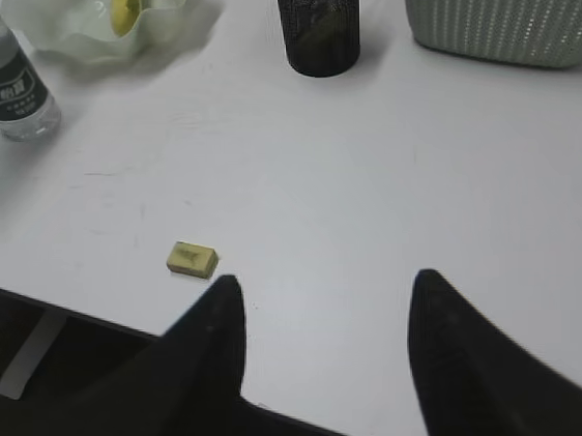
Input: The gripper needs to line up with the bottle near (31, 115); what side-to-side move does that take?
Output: left: 10.1 inches
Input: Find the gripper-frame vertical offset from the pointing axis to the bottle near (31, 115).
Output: down: 1.6 inches
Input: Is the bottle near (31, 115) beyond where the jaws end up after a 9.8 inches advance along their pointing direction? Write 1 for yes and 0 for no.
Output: 1
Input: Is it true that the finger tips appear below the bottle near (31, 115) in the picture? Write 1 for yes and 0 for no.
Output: 1
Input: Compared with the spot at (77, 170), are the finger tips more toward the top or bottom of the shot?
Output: bottom
